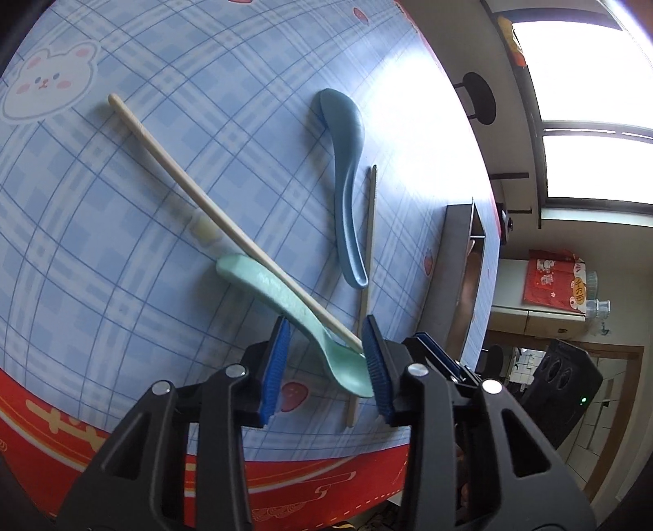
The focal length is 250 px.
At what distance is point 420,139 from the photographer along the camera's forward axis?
259mm

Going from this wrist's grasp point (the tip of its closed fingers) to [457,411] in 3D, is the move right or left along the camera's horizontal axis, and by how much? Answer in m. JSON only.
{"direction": "right", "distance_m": 0.040}

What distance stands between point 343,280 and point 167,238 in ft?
0.39

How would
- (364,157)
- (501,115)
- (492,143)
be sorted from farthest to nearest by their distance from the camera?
(492,143)
(501,115)
(364,157)

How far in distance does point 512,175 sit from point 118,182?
173.5cm

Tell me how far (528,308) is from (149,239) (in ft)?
6.76

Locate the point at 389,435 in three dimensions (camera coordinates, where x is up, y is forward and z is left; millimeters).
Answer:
(-220, 258, -81)

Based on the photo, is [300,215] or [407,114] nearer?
[300,215]

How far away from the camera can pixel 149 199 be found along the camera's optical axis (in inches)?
3.55

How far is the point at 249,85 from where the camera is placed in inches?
4.58

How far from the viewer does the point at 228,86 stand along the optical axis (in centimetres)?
10.8

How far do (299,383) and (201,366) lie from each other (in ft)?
0.23

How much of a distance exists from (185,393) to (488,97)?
4.012 feet

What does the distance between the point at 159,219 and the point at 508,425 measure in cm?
15.2

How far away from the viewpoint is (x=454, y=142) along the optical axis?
0.35m

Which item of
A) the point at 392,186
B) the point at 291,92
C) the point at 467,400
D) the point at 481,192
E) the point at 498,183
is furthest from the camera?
the point at 498,183

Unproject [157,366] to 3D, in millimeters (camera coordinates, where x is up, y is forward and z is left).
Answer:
(-51, 94, 82)

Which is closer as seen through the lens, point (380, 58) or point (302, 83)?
point (302, 83)

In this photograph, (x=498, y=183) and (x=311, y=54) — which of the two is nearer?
(x=311, y=54)

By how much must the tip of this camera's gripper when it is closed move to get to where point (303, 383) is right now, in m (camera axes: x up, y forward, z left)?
(-0.049, 0.028, 0.015)

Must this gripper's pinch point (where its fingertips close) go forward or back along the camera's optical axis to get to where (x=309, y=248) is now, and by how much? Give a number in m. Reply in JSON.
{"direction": "forward", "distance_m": 0.025}

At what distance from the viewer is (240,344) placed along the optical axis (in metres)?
0.13

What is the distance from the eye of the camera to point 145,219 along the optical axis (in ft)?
0.29

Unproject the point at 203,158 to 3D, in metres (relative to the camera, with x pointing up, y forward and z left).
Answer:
(0.051, 0.106, 0.061)

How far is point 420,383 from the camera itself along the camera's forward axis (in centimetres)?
6.6

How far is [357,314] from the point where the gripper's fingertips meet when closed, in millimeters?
66

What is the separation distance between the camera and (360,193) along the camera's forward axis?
0.614 ft
